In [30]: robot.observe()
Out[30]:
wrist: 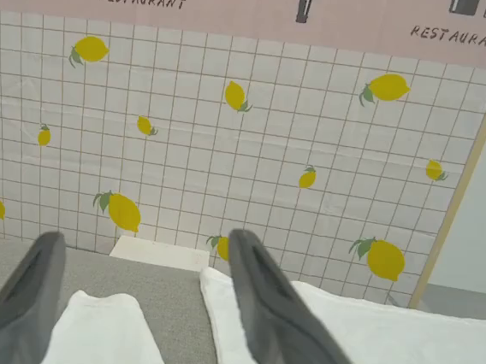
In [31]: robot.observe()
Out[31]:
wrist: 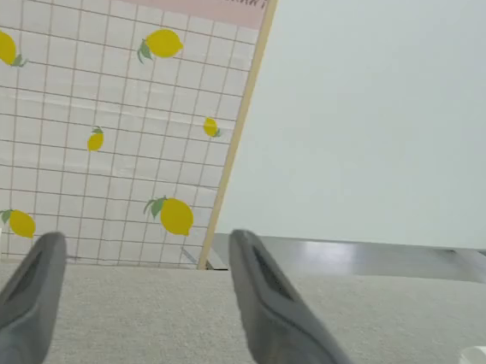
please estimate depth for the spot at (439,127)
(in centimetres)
142.1 cm
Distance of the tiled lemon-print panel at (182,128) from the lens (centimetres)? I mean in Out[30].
93.1 cm
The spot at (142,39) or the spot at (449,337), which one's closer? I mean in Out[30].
The spot at (449,337)
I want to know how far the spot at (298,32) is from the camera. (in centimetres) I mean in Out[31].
111.1 cm
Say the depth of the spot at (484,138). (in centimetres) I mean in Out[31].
151.8 cm
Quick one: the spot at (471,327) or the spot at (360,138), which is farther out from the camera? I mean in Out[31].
The spot at (360,138)
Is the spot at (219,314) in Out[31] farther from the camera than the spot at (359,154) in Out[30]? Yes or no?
No
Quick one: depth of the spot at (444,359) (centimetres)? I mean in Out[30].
41.4 cm
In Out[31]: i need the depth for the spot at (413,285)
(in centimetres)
55.9 cm
